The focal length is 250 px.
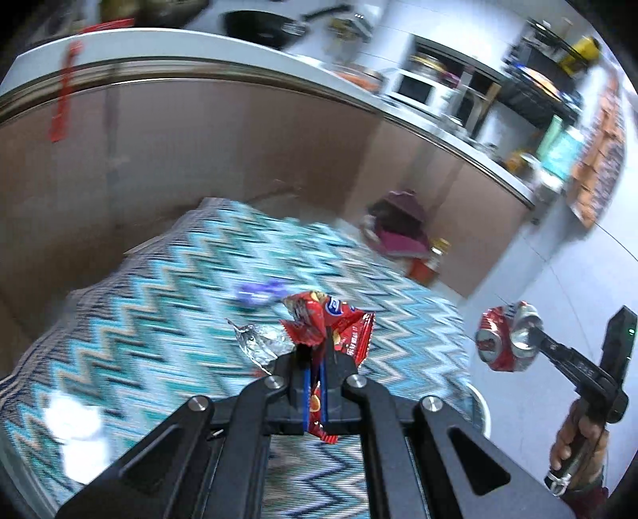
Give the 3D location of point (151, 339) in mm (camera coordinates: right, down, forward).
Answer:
(-195, 84, 235)

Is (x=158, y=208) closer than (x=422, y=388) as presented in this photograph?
No

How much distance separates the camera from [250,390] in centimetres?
7.4

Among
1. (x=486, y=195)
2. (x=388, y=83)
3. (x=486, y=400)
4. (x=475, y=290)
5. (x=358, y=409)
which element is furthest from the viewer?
(x=388, y=83)

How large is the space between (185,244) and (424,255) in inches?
37.40

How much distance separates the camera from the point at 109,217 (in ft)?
0.924

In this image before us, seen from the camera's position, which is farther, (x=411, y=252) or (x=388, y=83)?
(x=388, y=83)

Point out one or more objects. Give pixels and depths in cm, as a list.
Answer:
- red snack wrapper (327, 323): 12.0 cm

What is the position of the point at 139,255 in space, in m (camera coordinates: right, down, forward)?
(-0.275, -0.021, 0.310)

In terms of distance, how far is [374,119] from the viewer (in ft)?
3.246

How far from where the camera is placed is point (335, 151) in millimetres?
865

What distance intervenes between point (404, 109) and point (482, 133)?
0.571 m

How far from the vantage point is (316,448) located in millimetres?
206

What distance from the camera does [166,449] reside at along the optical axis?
4.5 cm

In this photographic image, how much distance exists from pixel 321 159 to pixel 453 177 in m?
0.670

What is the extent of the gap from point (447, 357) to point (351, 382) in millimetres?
359

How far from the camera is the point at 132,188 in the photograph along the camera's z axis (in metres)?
0.297

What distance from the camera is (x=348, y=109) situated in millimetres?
738
